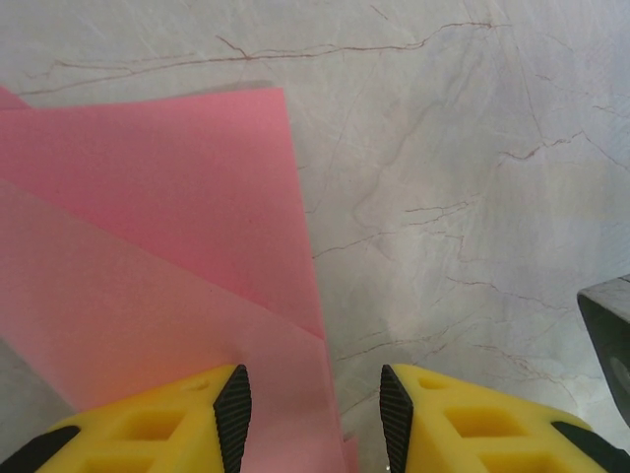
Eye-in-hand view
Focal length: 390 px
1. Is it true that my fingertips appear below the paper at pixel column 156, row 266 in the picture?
yes
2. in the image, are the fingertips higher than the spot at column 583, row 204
no
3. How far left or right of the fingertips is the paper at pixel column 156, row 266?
0.033 meters to the left
